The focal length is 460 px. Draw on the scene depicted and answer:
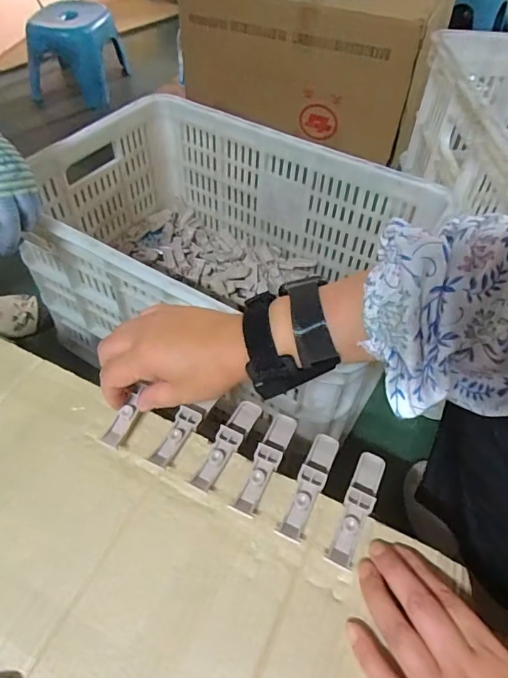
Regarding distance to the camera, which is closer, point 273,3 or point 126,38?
point 273,3

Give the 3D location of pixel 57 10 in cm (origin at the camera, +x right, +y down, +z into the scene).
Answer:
(-60.7, -101.4, 140.9)

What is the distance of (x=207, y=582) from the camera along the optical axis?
0.314m

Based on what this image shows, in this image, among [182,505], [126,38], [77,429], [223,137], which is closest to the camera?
[182,505]

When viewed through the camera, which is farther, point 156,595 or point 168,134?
point 168,134

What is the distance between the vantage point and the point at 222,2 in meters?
1.068

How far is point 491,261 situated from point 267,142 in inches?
20.83

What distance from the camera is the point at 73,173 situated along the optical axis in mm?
691

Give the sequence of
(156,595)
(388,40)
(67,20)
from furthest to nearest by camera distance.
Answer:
(67,20) > (388,40) > (156,595)

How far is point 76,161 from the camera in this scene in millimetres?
684

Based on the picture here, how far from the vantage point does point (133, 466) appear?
367 mm

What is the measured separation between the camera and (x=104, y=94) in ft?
4.756

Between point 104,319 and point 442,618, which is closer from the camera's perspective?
point 442,618

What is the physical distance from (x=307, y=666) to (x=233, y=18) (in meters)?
1.251

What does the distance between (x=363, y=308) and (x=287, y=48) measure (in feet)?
3.388

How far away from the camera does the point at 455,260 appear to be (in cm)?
26.9

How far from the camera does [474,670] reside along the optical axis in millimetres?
262

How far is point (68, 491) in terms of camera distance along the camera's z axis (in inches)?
13.74

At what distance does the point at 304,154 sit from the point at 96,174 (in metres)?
0.329

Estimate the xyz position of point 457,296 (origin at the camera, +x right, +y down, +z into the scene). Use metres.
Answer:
(0.118, -0.025, 0.265)

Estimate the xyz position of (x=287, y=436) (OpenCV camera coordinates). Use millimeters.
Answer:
(29, 84, 393)

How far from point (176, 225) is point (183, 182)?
82 millimetres

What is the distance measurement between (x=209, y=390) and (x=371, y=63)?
1.017 meters
